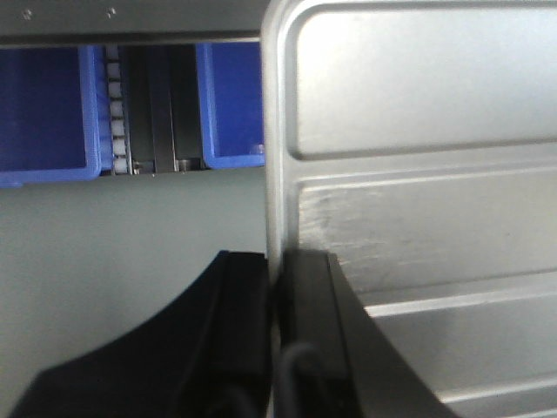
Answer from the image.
- How far does the spot at (x=498, y=313) sit from the silver tray near (x=418, y=174)? Round it.
- 6 centimeters
- How far off is the silver tray near (x=418, y=174) from whoever took this picture? Round it.
- 13 centimeters
- Report the point-to-point distance between the spot at (x=529, y=70) and the spot at (x=538, y=185). Round it.
- 4 centimeters
